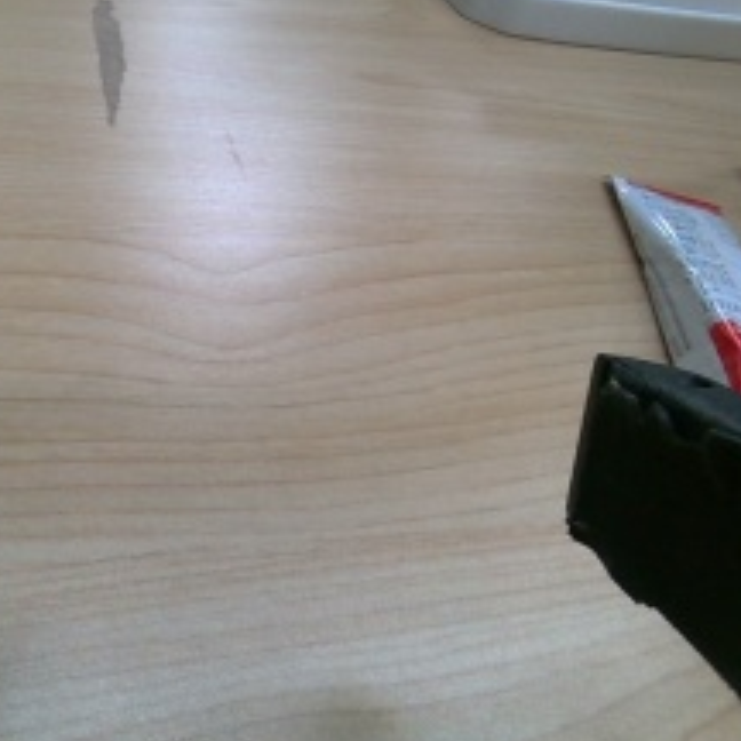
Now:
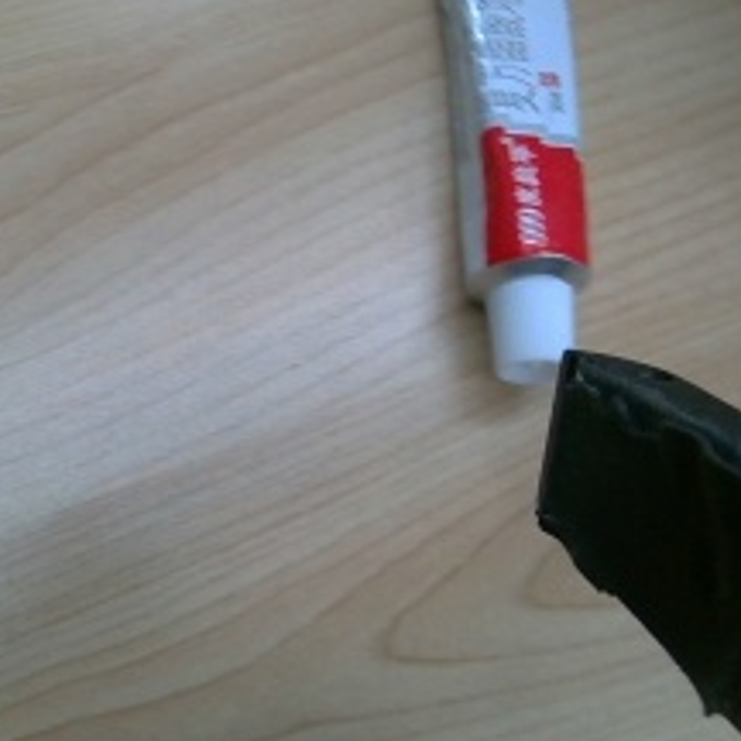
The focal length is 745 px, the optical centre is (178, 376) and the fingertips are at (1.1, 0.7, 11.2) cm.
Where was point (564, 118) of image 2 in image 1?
out of view
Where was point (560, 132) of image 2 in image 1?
out of view
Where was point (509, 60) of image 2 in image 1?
[722, 285]
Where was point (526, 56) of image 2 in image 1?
[735, 286]
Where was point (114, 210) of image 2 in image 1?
[378, 319]
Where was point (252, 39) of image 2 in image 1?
[487, 242]
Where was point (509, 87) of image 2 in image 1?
[730, 299]
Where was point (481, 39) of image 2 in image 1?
[694, 270]
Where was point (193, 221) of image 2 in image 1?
[447, 344]
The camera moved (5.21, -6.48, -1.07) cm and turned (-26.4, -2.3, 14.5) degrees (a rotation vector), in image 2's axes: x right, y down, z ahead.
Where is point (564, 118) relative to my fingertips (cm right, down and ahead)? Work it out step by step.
Same point in image 1: out of view, so can't triangulate
Depth: about 14.2 cm
Right of the camera = (x - centre x) * depth / focal length = (564 - 178) * 14.2 / 745 = 7.4 cm
Down from the camera = (y - centre y) * depth / focal length = (118 - 376) * 14.2 / 745 = -4.9 cm
Offset = (right, down, depth) - fingertips = (7.4, -4.9, 14.2) - (1.1, 0.7, 11.2) = (6.3, -5.6, 3.0) cm
Between the fingers? no
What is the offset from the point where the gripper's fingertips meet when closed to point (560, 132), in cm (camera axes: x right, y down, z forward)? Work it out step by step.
Same point in image 1: out of view, so can't triangulate
Depth: about 14.0 cm
Right of the camera = (x - centre x) * depth / focal length = (560 - 178) * 14.0 / 745 = 7.2 cm
Down from the camera = (y - centre y) * depth / focal length = (132 - 376) * 14.0 / 745 = -4.6 cm
Offset = (right, down, depth) - fingertips = (7.2, -4.6, 14.0) - (1.1, 0.7, 11.2) = (6.1, -5.3, 2.8) cm
Between the fingers? no
